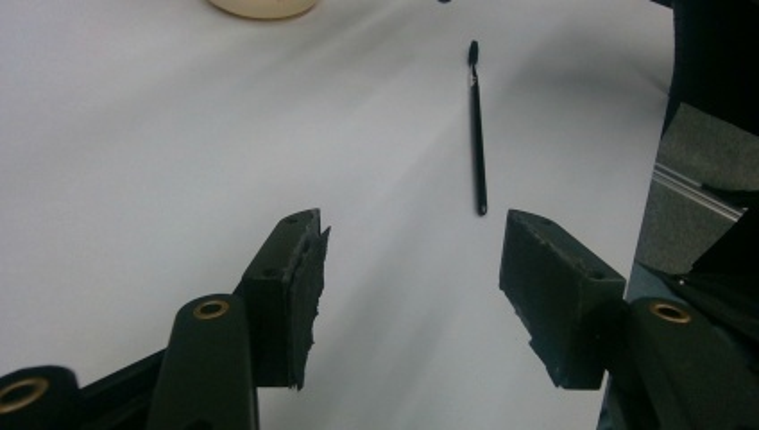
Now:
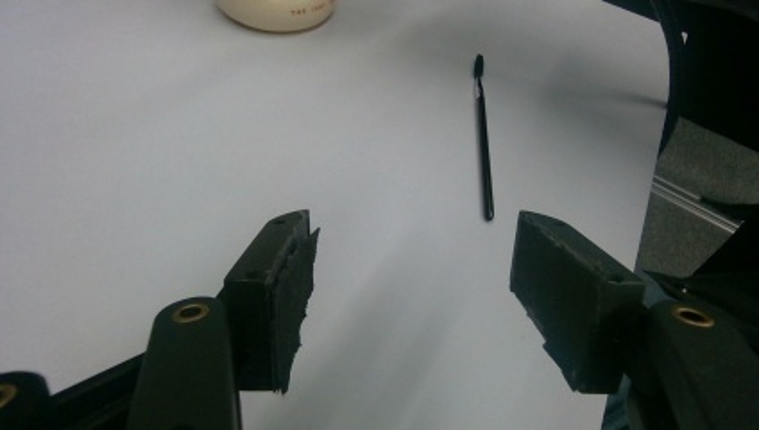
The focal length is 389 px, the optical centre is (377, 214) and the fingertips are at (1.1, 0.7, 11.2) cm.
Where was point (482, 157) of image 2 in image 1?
[475, 150]
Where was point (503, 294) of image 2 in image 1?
[494, 292]
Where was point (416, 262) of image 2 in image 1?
[407, 260]
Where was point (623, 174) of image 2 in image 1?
[622, 163]
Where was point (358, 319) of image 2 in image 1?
[355, 318]
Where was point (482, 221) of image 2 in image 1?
[475, 216]
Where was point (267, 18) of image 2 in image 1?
[253, 5]
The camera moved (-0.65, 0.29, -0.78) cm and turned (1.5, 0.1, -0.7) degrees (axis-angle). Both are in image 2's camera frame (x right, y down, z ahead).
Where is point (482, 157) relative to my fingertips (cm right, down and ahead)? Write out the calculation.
Same point in image 1: (475, 150)
Lens distortion: small
Corrected for the turn = (475, 150) rotated by (-1.5, -0.1, 0.7) degrees = (475, 162)
Parallax in x = 475 - 482 = -7 px, too small to triangulate
Estimated depth ≈ 25.8 cm
Right of the camera = (x - centre x) · depth / focal length = (482 - 377) · 25.8 / 389 = 7.0 cm
Down from the camera = (y - centre y) · depth / focal length = (157 - 214) · 25.8 / 389 = -3.8 cm
Offset = (right, down, depth) - fingertips = (7.0, -3.8, 25.8) - (1.1, 0.7, 11.2) = (5.9, -4.5, 14.6) cm
Is that point where the fingertips would close? no
